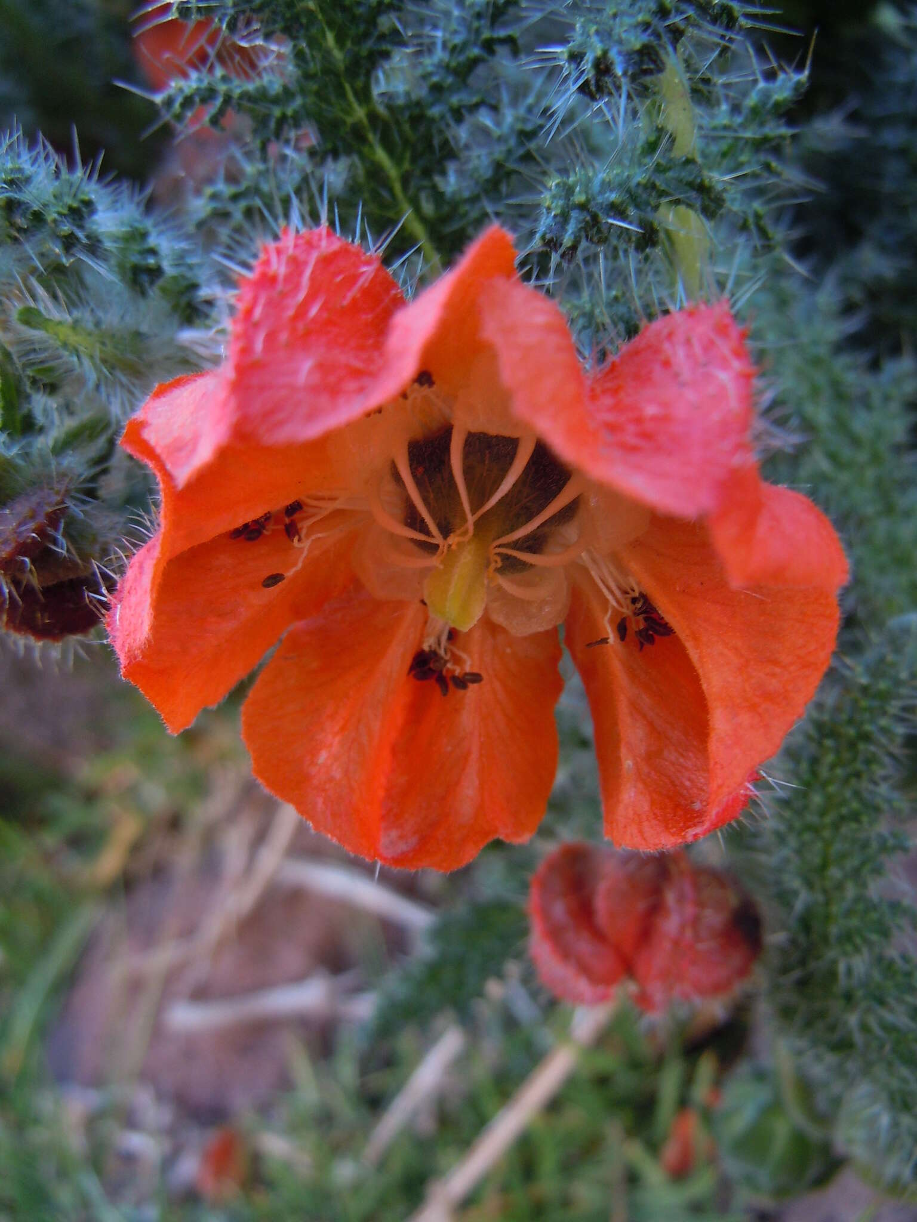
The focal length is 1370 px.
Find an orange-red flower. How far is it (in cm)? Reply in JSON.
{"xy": [471, 558], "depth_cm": 6.7}
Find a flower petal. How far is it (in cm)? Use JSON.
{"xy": [406, 734], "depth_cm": 7.1}
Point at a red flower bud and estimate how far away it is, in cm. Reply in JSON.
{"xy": [696, 937], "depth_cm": 7.7}
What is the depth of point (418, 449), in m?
0.068
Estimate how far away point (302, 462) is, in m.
0.063
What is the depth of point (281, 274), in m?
0.057
